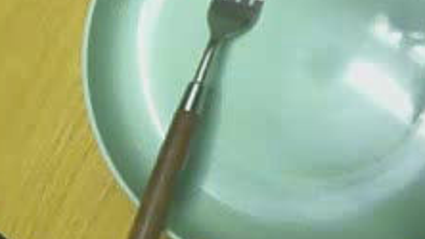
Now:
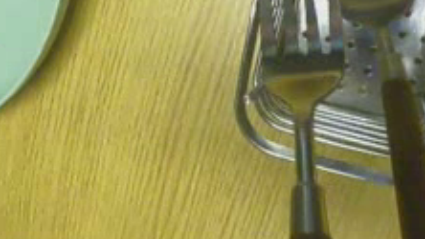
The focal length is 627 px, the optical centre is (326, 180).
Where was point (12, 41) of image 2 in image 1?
[394, 189]
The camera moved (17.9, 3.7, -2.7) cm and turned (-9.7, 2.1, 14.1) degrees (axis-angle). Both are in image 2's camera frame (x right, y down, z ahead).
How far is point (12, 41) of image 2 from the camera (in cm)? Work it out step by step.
In image 1: (394, 189)
Lens distortion: too large to triangulate
Depth ≈ 29.4 cm
